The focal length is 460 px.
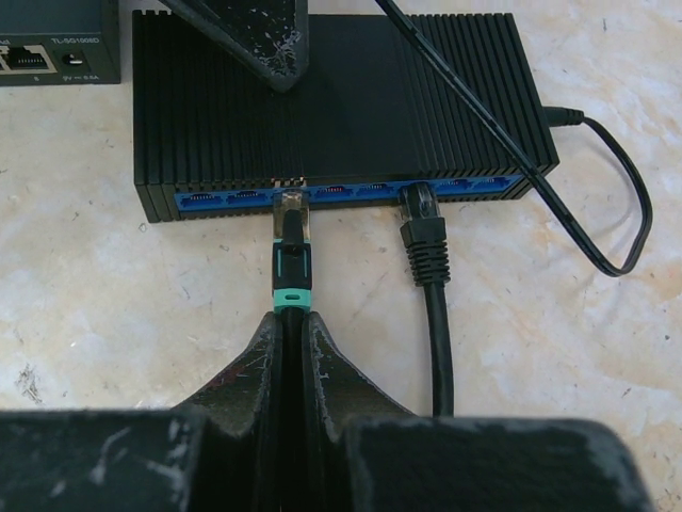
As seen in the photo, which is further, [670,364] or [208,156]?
[670,364]

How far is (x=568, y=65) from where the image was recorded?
0.707 ft

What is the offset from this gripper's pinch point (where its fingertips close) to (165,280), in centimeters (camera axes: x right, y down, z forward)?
(-4.4, -1.4, 0.1)

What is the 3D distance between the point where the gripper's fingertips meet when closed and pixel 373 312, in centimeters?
2.8

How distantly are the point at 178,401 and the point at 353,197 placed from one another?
0.087 metres

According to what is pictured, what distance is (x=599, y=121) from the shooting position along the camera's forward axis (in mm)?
208

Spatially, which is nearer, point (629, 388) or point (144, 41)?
point (144, 41)

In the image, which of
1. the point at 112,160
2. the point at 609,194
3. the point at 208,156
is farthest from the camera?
the point at 609,194

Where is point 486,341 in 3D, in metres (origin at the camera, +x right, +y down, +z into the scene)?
(0.051, 0.030, 0.165)

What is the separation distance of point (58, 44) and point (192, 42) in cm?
4.5

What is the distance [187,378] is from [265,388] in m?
0.067

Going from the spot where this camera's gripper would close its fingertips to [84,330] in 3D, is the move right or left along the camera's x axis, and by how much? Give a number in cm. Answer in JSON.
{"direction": "left", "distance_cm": 6.7}

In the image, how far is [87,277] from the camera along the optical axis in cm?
14.5

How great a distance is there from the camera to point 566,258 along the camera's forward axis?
182 millimetres

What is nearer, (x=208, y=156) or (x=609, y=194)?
(x=208, y=156)

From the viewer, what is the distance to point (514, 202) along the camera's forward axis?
0.186 meters

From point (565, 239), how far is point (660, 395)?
2.52 inches

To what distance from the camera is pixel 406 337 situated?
6.29 inches

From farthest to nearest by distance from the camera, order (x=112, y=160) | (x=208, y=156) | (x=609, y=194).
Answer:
1. (x=609, y=194)
2. (x=112, y=160)
3. (x=208, y=156)

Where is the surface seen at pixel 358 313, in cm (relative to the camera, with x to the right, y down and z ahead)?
(0.6, 2.0, 15.9)

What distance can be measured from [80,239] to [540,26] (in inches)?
8.62

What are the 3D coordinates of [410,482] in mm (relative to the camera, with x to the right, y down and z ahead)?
(5, 15, 31)

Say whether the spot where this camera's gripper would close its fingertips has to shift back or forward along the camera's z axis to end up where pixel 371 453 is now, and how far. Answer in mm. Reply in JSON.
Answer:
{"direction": "back", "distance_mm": 116}

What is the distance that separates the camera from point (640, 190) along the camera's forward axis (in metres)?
0.196

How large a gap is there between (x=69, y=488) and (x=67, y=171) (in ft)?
0.506

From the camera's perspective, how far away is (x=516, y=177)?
6.56 inches

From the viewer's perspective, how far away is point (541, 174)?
0.541 ft
